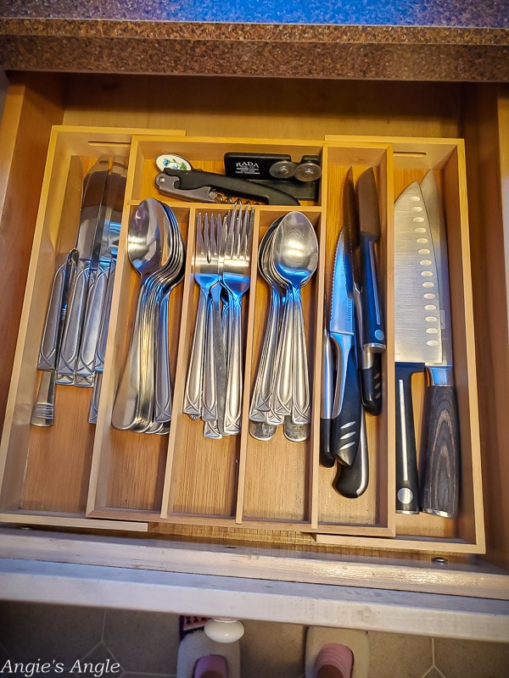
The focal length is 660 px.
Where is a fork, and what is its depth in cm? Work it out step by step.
Pixel: (235, 296)
Opposite edges: (232, 433), (240, 206)
Size in pixels = sqrt((240 - 232)^2 + (433 - 206)^2) = 227 px
True size: about 20.1 cm
Distance = focal length * true size / size in pixels = 660 * 20.1 / 227 = 58.4 cm
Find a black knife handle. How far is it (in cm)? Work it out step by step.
Pixel: (406, 441)
Opposite edges: (405, 363), (406, 512)
Size in pixels = sqrt((406 - 405)^2 + (512 - 363)^2) = 149 px
True size: about 12.5 cm
Distance = focal length * true size / size in pixels = 660 * 12.5 / 149 = 55.4 cm
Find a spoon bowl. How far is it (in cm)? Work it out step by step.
Pixel: (294, 249)
Opposite edges: (294, 212), (295, 288)
Size in pixels = sqrt((295 - 294)^2 + (288 - 212)^2) = 76 px
True size: about 6.7 cm
Distance = focal length * true size / size in pixels = 660 * 6.7 / 76 = 58.2 cm
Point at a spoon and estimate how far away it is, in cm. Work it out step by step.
Pixel: (147, 268)
Opposite edges: (125, 429), (152, 198)
Size in pixels = sqrt((152 - 125)^2 + (429 - 198)^2) = 233 px
True size: about 20.5 cm
Distance = focal length * true size / size in pixels = 660 * 20.5 / 233 = 58.1 cm
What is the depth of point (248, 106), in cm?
65.3
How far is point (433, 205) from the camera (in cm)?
60.6
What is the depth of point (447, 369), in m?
0.565
